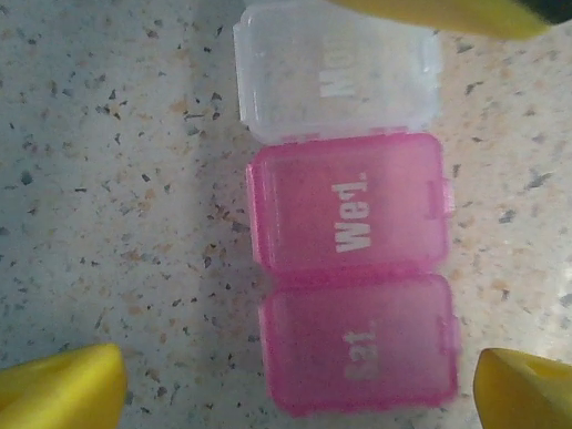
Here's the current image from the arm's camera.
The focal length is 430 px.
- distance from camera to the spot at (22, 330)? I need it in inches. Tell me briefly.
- From the lens, the spot at (22, 330) is about 4.5 inches away.
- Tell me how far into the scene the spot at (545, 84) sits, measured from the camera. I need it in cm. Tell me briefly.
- From the viewpoint of this photo, the spot at (545, 84) is 10.6 centimetres away.
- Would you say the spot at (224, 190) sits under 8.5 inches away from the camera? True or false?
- True
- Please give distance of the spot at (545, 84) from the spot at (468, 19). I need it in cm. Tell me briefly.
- Between the spot at (545, 84) and the spot at (468, 19), the distance is 6.0 centimetres.
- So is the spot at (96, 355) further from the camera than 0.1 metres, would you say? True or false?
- False
